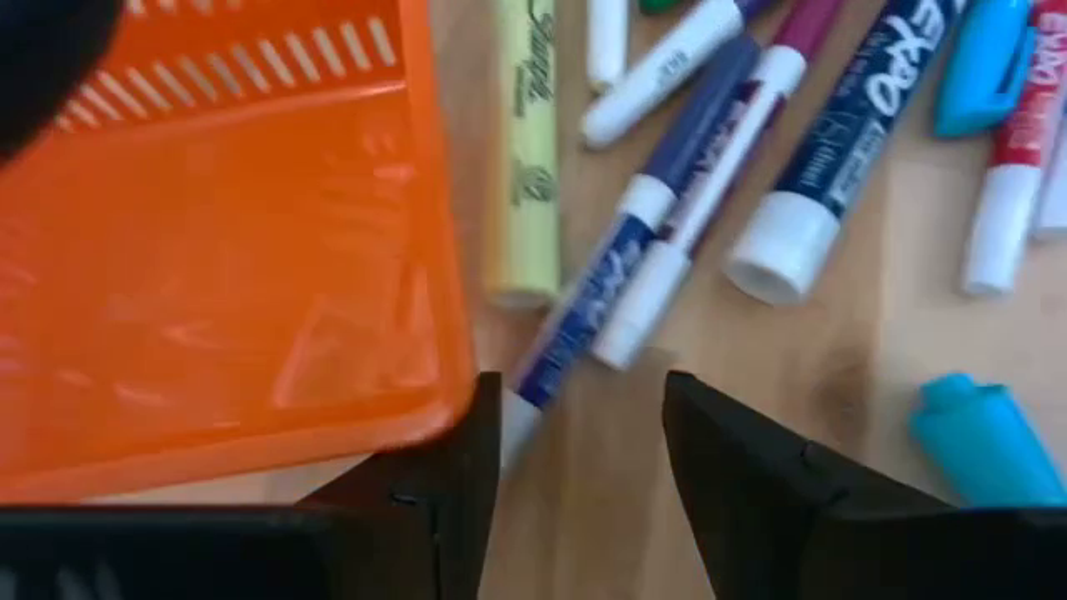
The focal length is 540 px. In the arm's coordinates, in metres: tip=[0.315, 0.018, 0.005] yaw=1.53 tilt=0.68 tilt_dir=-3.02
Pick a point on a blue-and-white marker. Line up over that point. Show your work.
Blue-and-white marker: at (582, 317)
Going straight down, the gripper lands at: (590, 409)
Error right in the picture ≈ -0.001 m
Error up in the picture ≈ 0.020 m
Picture right, in the arm's axes = (cos(yaw), sin(yaw)) = (cos(1.53), sin(1.53)) = (0.041, 0.999)
Picture up, in the arm's axes = (-sin(yaw), cos(yaw)) = (-0.999, 0.041)
Move = error right × picture right + error up × picture up = -0.001 × (0.041, 0.999) + 0.020 × (-0.999, 0.041) = (-0.020, 0.000) m
Goal = tip + move = (0.315, 0.018) + (-0.020, 0.000) = (0.295, 0.018) m
Length of the move = √((-0.020)² + 0.000²) = 0.02000 m
Lined up before moving (within 0.02 m)? 0.02000 ≥ 0.02, so no
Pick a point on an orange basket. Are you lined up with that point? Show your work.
Orange basket: at (219, 250)
Going straight down, the gripper lands at: (590, 409)
Error right in the picture ≈ -0.096 m
Error up in the picture ≈ 0.042 m
Picture right, in the arm's axes = (cos(yaw), sin(yaw)) = (cos(1.53), sin(1.53)) = (0.041, 0.999)
Picture up, in the arm's axes = (-sin(yaw), cos(yaw)) = (-0.999, 0.041)
Move = error right × picture right + error up × picture up = -0.096 × (0.041, 0.999) + 0.042 × (-0.999, 0.041) = (-0.046, -0.094) m
Goal = tip + move = (0.315, 0.018) + (-0.046, -0.094) = (0.269, -0.076) m
Length of the move = √((-0.046)² + (-0.094)²) = 0.105 m
Lined up (within 0.02 m)? 0.105 ≥ 0.02, so no
